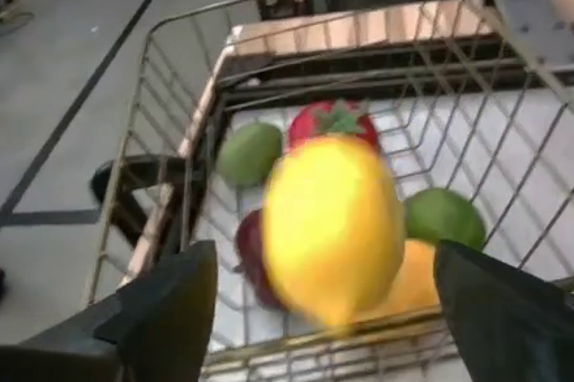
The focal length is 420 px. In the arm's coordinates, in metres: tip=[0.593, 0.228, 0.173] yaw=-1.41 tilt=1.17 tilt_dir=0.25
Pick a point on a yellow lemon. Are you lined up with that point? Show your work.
Yellow lemon: at (332, 231)
Where the gripper would land if lowered straight down: (343, 332)
Gap right in the picture: about 0.002 m
Gap up in the picture: about 0.022 m
Picture right, in the arm's axes = (cos(yaw), sin(yaw)) = (cos(-1.41), sin(-1.41)) = (0.160, -0.987)
Picture up, in the arm's axes = (-sin(yaw), cos(yaw)) = (0.987, 0.160)
Move = gap right * picture right + gap up * picture up = 0.002 * (0.160, -0.987) + 0.022 * (0.987, 0.160) = (0.022, 0.002) m
Goal = tip + move = (0.593, 0.228) + (0.022, 0.002) = (0.615, 0.230) m
Length of the move = sqrt(0.022^2 + 0.002^2) = 0.022 m
Lined up (within 0.02 m)? 0.022 >= 0.02, so no
